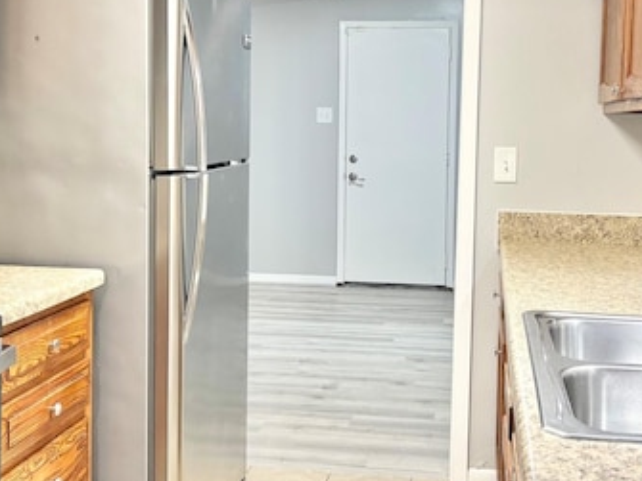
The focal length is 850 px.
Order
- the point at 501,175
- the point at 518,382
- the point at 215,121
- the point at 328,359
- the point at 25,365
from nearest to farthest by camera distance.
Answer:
the point at 518,382 < the point at 25,365 < the point at 215,121 < the point at 501,175 < the point at 328,359

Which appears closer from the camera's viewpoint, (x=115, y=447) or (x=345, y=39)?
(x=115, y=447)

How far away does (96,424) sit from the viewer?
7.85 feet

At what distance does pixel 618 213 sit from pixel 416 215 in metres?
3.43

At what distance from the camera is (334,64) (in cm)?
637

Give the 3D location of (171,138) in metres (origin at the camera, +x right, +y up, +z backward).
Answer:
(-0.40, 0.27, -2.26)

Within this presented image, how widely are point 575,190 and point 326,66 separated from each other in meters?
3.67

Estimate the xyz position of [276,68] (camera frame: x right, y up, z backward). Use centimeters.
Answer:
(-34, 132, -642)

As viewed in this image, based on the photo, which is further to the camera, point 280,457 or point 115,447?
point 280,457

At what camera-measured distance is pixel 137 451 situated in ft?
7.83

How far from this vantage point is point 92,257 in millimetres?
2326

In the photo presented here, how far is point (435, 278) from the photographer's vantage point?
6450mm

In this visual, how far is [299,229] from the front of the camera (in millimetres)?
6546

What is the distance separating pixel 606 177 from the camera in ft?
9.76

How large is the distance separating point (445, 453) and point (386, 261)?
10.3 feet

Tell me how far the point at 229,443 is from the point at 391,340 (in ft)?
7.62

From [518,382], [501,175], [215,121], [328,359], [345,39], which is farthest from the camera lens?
[345,39]

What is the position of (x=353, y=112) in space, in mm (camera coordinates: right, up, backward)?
(248, 976, -6364)

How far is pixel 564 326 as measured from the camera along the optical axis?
1.81 m

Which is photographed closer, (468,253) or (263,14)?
(468,253)

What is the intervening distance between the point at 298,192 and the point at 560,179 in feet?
12.0

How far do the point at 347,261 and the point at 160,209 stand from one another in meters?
4.27

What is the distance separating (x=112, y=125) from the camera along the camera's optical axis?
2257 millimetres
